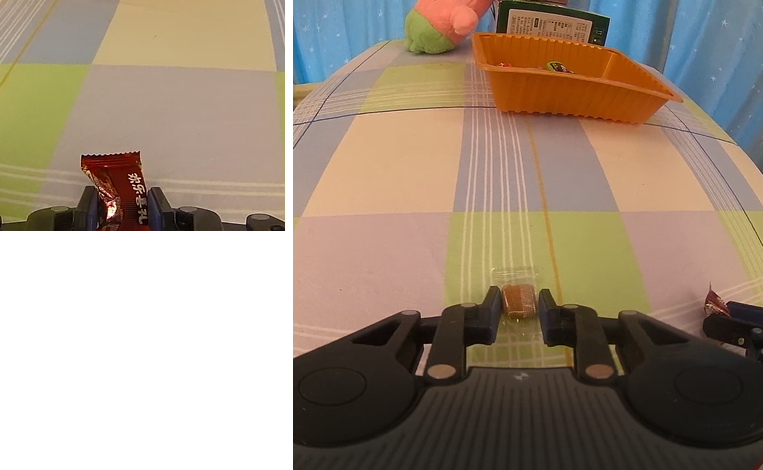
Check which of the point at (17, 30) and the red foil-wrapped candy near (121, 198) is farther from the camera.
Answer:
the point at (17, 30)
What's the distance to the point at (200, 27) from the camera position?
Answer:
28.3 cm
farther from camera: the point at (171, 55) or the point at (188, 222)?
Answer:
the point at (171, 55)
